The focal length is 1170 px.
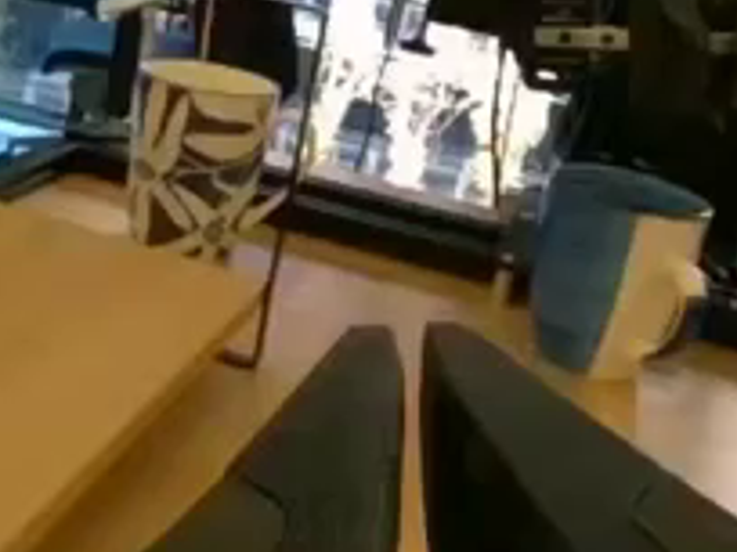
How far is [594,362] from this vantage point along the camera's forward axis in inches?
25.97

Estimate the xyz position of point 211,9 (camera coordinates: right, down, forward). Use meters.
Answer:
(-0.339, -0.575, 2.453)

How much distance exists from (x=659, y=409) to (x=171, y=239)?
289mm

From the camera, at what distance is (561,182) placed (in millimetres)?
649

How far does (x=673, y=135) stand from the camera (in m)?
0.70

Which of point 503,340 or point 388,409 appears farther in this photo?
point 503,340

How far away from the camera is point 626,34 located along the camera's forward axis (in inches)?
23.18

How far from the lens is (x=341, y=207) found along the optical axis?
0.80 metres

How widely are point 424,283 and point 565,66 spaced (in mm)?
197

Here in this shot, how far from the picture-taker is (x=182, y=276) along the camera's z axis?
0.56 meters

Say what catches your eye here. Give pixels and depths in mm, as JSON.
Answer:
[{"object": "pale blue mug", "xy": [612, 268], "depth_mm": 632}]

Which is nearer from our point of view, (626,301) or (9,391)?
(9,391)

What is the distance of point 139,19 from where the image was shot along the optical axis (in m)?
2.21

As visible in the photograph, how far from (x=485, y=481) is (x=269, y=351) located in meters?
0.53

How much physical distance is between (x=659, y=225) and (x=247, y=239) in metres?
0.26

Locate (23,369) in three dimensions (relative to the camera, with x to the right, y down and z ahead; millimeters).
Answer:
(-132, 35, 442)

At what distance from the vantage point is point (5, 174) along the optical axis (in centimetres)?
73.5

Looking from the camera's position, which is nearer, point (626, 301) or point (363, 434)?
point (363, 434)
